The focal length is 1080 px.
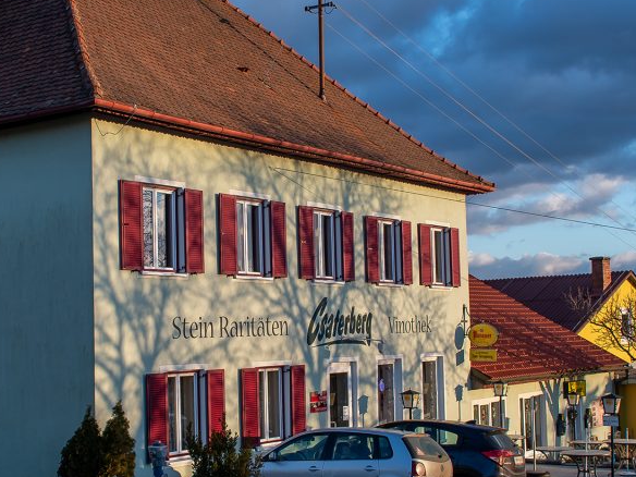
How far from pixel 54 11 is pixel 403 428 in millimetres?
10072

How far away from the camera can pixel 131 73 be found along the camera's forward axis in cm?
1936

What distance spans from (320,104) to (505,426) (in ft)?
36.6

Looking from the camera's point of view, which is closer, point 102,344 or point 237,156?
point 102,344

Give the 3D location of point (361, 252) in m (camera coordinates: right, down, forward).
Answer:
(0.98, 0.31, 24.82)

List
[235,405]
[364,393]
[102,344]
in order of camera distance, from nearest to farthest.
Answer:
1. [102,344]
2. [235,405]
3. [364,393]

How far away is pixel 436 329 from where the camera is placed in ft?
91.6

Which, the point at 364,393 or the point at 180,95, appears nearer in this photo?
the point at 180,95

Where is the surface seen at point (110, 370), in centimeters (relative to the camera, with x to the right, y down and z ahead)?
(-336, 214, 1730)

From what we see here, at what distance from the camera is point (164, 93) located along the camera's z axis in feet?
64.2

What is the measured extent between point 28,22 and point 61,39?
1504 millimetres

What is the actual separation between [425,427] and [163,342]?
488 centimetres

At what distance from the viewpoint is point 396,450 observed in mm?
16303

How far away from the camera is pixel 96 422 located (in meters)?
16.6

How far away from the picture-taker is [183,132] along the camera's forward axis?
19266 mm

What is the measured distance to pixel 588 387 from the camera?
36939 mm

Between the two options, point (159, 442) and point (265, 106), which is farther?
point (265, 106)

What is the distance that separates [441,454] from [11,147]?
28.6 ft

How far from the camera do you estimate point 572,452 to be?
2266cm

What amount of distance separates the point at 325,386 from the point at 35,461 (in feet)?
24.3

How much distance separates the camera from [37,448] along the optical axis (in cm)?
1738

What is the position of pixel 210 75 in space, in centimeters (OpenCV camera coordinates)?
(-222, -336, 2240)

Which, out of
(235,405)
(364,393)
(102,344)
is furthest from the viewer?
(364,393)
